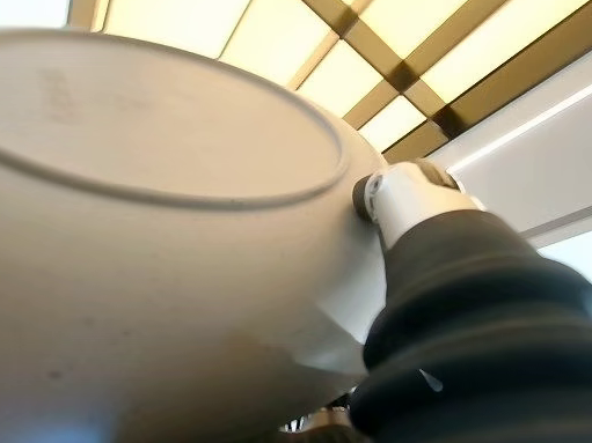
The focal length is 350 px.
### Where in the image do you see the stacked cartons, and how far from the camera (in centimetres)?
I'd need a view that shows the stacked cartons, and this one doesn't.

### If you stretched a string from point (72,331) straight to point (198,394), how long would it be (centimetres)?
The distance is about 2.6 cm.

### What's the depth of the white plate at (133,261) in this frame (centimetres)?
The white plate at (133,261) sits about 6.5 cm away.

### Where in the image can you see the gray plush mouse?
I don't see the gray plush mouse anywhere in the frame.

